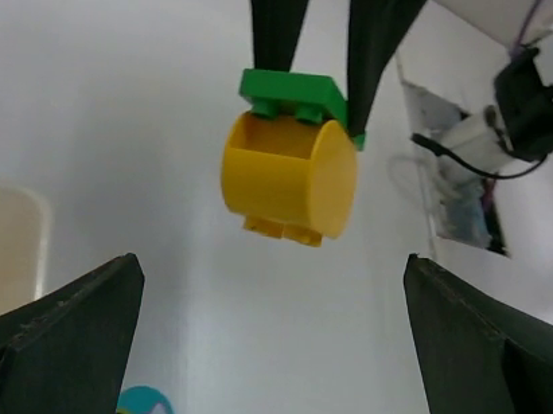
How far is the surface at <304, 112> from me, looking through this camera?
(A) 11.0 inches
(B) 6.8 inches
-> (B)
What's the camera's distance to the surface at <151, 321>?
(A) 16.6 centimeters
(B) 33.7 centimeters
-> (B)
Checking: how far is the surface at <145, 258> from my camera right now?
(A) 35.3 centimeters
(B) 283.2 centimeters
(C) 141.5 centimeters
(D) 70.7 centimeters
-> (A)
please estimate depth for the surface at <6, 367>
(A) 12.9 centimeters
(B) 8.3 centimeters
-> (B)
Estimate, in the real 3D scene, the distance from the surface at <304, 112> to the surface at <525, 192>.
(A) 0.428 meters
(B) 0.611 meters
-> (B)
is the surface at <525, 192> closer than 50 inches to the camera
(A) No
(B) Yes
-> (B)
